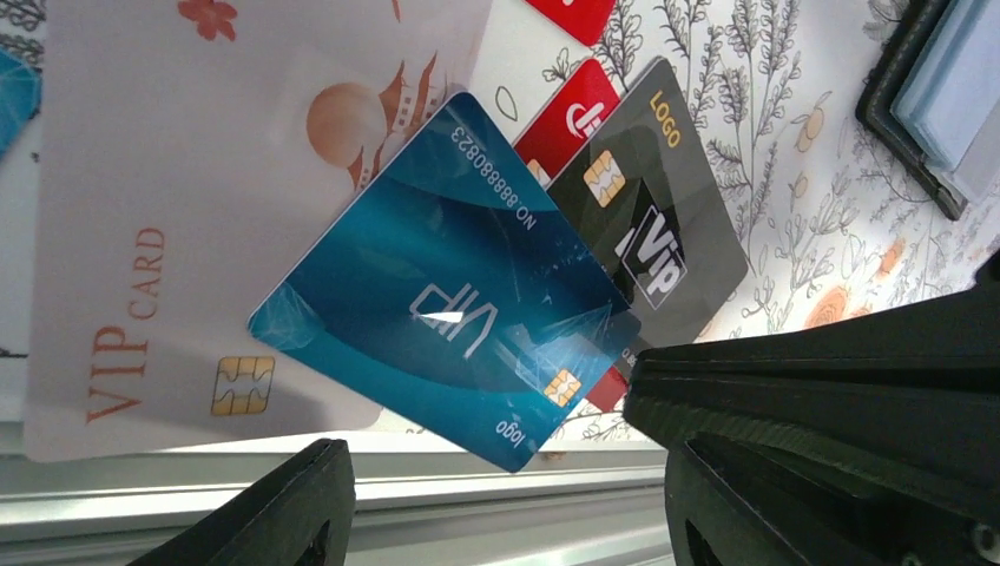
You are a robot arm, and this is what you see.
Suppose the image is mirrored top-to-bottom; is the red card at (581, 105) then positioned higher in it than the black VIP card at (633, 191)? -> no
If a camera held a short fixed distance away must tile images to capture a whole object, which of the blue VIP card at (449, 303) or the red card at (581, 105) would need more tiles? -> the blue VIP card
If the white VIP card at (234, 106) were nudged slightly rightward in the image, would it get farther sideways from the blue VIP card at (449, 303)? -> no
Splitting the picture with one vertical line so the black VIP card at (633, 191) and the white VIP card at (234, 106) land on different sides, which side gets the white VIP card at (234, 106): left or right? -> left
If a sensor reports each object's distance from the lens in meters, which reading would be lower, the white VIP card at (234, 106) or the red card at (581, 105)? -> the white VIP card
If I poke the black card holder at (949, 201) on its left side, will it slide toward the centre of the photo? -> no
